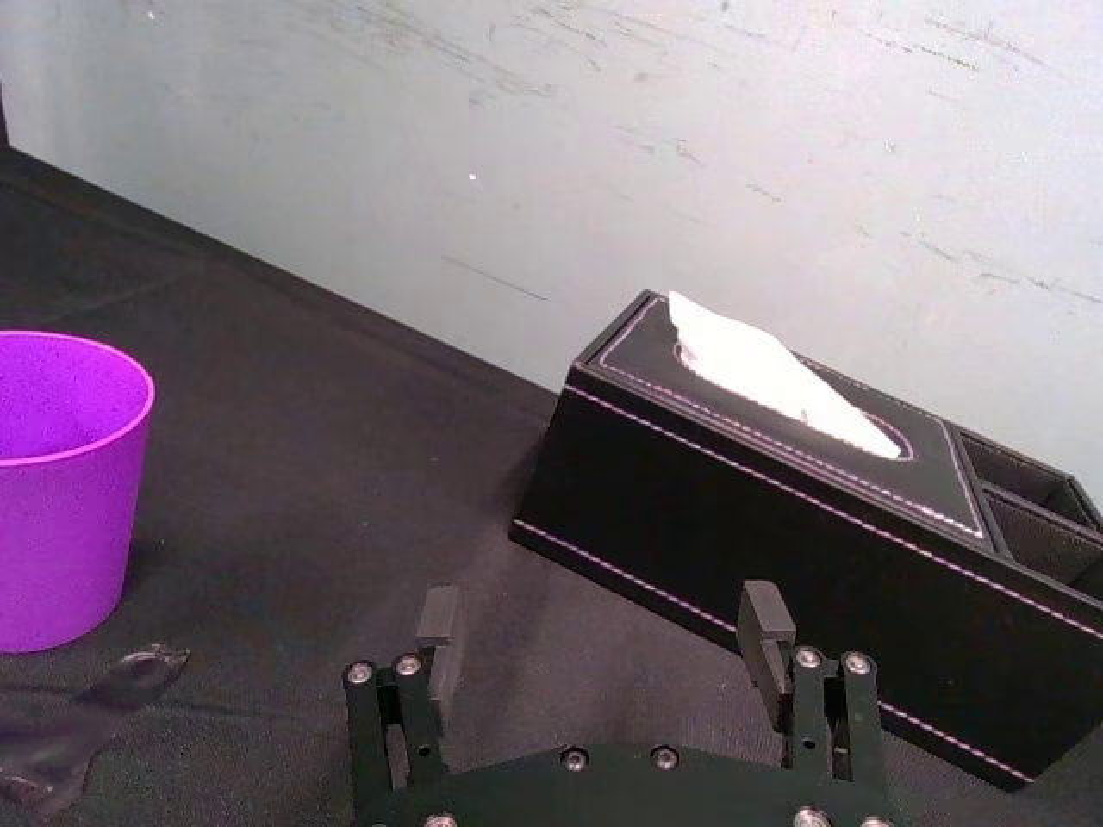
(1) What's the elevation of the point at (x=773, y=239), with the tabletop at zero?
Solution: It's 3.7 inches up.
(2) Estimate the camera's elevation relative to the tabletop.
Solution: It's 8.2 inches up.
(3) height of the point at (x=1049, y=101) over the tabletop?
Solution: It's 10.2 inches up.
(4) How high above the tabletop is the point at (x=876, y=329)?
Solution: It's 2.3 inches up.
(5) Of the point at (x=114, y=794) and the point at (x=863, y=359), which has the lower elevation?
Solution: It's the point at (x=114, y=794).
